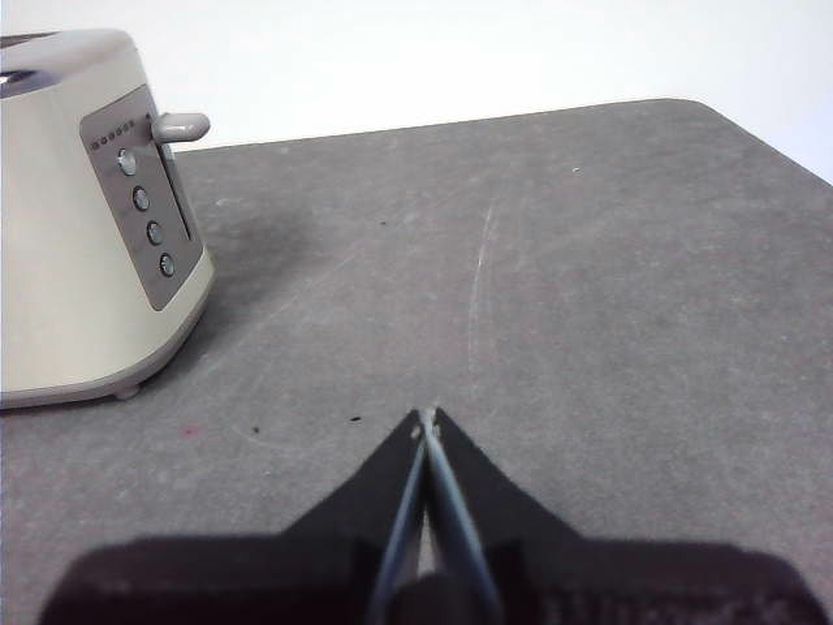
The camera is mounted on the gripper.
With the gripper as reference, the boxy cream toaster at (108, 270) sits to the left.
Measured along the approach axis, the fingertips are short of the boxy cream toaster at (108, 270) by 0.19 m.
